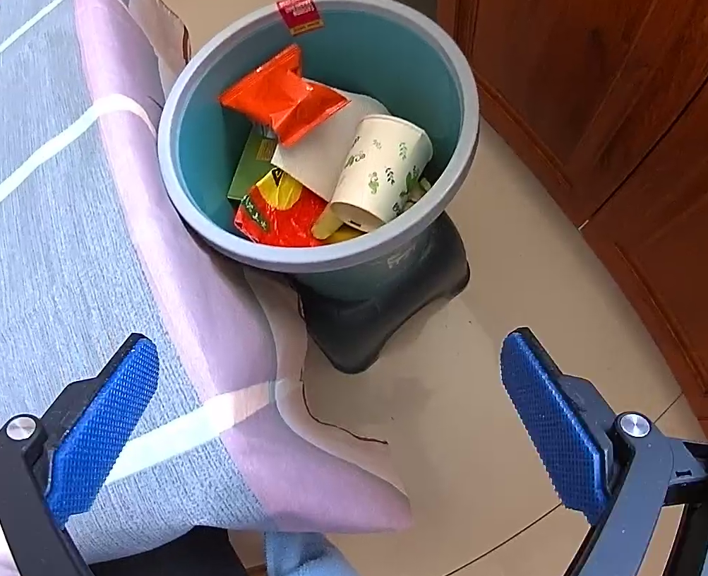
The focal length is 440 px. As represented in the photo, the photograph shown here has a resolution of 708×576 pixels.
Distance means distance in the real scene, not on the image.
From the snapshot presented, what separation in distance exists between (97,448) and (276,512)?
0.135 metres

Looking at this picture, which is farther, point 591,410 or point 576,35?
point 576,35

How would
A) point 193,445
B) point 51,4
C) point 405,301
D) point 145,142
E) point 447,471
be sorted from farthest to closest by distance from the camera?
point 447,471 → point 405,301 → point 51,4 → point 145,142 → point 193,445

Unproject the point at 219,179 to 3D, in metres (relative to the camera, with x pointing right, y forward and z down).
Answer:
(-0.122, 0.371, -0.096)

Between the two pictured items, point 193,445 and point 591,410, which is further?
point 193,445

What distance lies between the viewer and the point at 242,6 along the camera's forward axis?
34.14 inches

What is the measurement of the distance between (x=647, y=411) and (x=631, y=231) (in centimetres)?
33.0

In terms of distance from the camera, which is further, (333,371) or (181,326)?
(333,371)

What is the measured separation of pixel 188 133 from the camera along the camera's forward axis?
1.023 ft

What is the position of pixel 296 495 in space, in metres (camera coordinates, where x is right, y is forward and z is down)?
(-0.026, 0.195, 0.103)

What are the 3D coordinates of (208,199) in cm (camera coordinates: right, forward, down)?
(-11.9, 33.5, -7.0)

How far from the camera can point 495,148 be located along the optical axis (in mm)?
710

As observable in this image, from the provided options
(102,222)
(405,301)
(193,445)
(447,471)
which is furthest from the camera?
(447,471)

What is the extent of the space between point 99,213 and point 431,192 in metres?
0.196

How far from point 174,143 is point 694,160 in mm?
460

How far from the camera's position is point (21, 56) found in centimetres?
26.6

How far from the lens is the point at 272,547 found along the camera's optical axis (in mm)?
289

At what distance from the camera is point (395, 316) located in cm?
55.8

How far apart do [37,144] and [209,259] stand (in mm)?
158

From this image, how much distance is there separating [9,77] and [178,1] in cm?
87.3

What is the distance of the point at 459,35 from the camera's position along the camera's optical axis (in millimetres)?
548

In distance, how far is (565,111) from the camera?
0.453 meters

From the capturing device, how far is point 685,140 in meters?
0.301
